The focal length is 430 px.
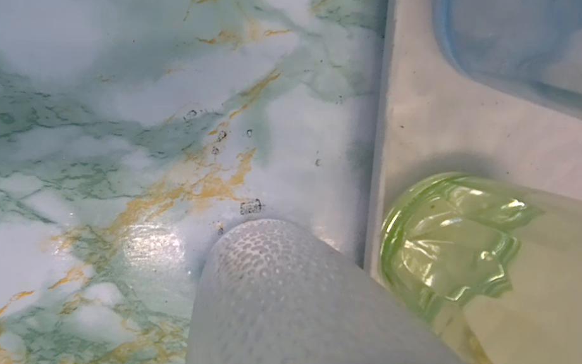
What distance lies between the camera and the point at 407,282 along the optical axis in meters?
0.19

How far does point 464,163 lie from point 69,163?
156 mm

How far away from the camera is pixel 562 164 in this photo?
202 mm

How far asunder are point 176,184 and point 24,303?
80 millimetres

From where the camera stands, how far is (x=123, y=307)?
0.17 metres

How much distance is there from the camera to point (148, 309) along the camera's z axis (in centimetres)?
17.5

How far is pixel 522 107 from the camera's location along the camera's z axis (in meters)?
0.19

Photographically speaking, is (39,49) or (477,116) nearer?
(39,49)

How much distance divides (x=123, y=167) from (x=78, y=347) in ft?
0.26

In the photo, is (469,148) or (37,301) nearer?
(37,301)

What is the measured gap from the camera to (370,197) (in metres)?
0.18

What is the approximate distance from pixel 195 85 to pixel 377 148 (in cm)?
7.3

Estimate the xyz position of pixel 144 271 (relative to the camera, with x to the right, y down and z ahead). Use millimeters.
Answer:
(-61, 35, 169)

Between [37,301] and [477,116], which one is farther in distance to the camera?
[477,116]

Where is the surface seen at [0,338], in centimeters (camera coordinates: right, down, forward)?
(-12.3, 6.3, 16.0)

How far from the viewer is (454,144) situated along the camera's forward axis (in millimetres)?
186

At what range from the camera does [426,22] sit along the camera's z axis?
16.9 cm

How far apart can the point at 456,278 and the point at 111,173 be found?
14.5 cm

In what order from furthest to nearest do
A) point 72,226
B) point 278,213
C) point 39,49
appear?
point 278,213 → point 72,226 → point 39,49

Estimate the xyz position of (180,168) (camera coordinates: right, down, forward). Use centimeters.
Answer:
(-4.4, -0.5, 16.2)

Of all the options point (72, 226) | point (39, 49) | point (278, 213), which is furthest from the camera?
point (278, 213)

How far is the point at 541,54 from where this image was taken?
0.413 feet

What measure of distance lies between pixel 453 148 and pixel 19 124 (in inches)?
6.60
